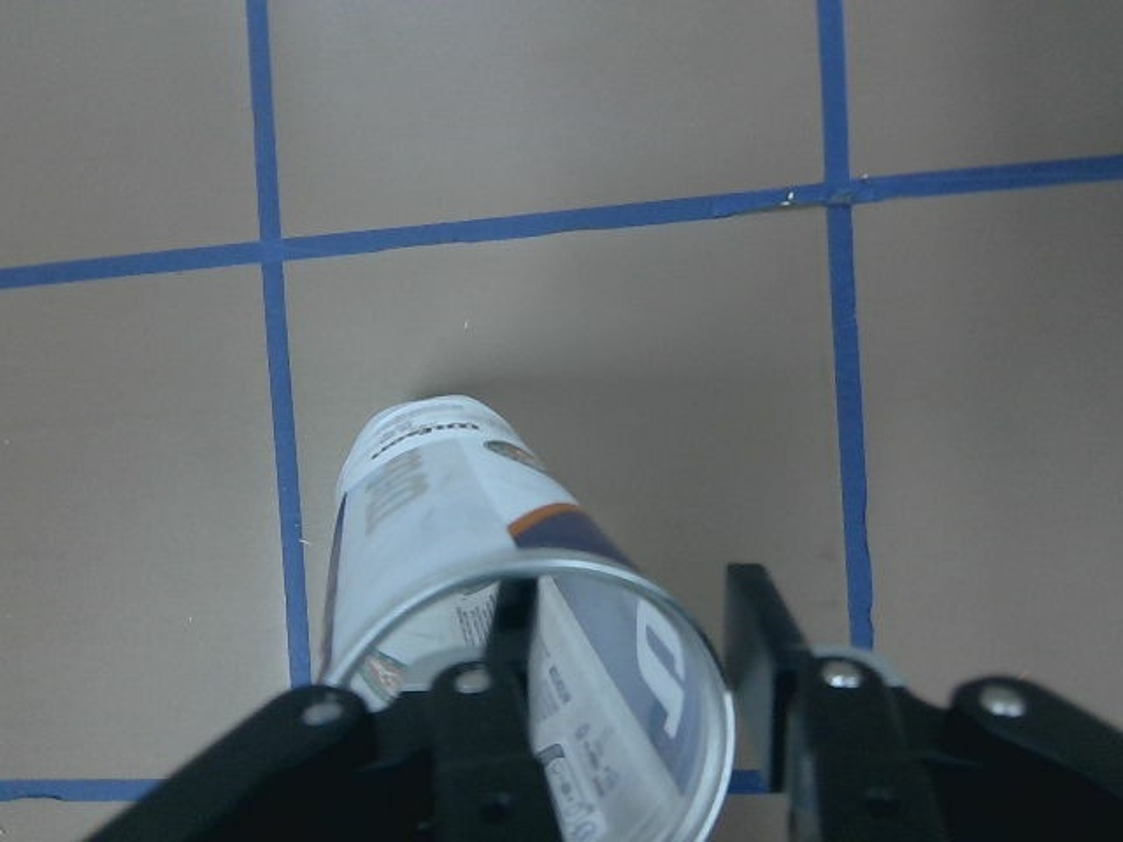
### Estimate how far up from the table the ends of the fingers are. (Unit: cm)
18.4 cm

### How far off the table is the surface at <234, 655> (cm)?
0.0 cm

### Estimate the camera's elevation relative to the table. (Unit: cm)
34.3 cm

